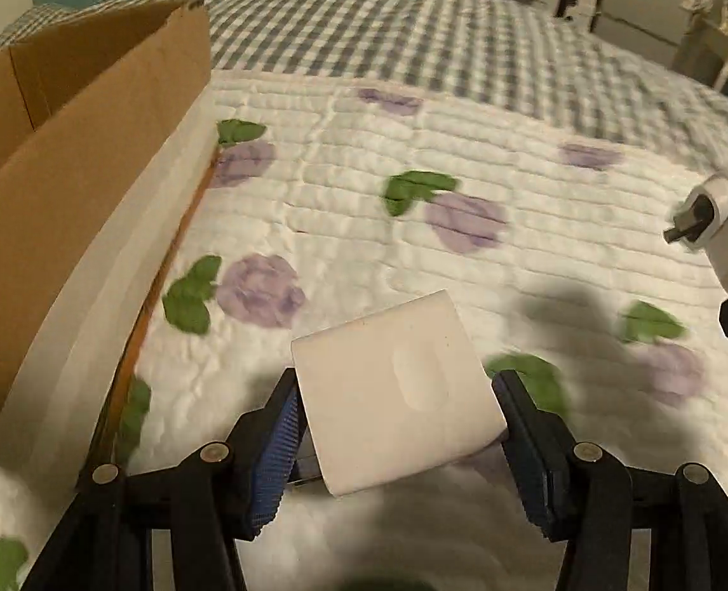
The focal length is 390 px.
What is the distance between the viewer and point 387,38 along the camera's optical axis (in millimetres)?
258

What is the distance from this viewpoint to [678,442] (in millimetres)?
134

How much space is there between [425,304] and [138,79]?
130mm

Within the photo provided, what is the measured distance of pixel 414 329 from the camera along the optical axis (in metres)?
0.106

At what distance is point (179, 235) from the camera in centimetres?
19.3

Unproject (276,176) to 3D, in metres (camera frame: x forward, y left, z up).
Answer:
(0.214, 0.052, 0.067)

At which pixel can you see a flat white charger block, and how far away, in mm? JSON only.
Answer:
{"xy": [399, 396], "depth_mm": 98}

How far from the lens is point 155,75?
0.399ft

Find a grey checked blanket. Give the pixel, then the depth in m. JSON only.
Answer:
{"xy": [446, 40], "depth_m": 0.260}

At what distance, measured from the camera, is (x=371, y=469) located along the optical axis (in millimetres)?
90

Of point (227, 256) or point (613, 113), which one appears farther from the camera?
point (613, 113)

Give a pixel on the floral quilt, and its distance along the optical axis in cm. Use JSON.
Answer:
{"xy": [478, 225], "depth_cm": 19.7}

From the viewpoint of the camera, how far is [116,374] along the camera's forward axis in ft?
0.424

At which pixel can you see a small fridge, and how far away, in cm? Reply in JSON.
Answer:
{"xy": [643, 2], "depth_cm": 89.0}

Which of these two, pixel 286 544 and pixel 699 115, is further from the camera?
pixel 699 115

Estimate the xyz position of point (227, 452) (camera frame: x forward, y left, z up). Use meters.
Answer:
(0.078, 0.031, -0.035)

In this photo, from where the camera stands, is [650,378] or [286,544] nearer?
[286,544]

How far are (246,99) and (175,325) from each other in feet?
0.548

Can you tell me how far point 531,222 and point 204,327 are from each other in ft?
0.572

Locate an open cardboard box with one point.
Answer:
(53, 199)

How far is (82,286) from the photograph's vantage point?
4.06 inches

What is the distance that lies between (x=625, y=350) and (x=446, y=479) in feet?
0.367
